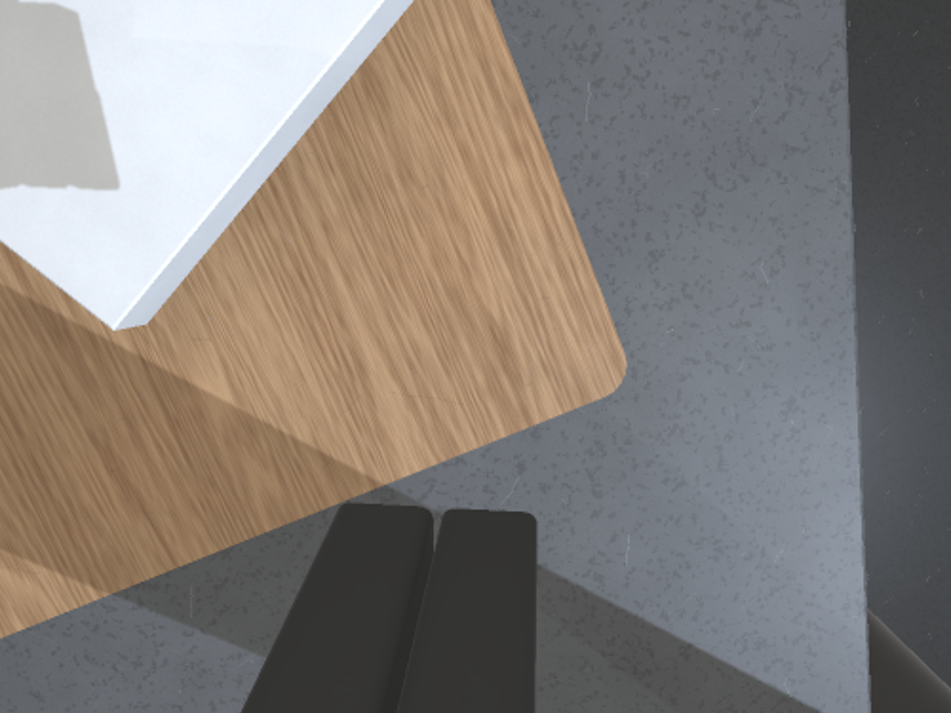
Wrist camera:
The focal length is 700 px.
Query: Using the camera on my hand, how far up or down is the box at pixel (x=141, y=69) from where I point? Tell me briefly.
Result: About 6.3 cm up.
Query: To grab the box, do I steer left or right? Tell me briefly.
Result: Left, no doubt.
Query: Can you confirm the jaws are lined up with the spot at pixel (x=356, y=324) to within 3 cm? Write 1 for yes and 0 for no.
Result: 0
Query: Check: the spot at pixel (x=56, y=234) lies to the left of the end effector? Write 1 for yes and 0 for no.
Result: 1
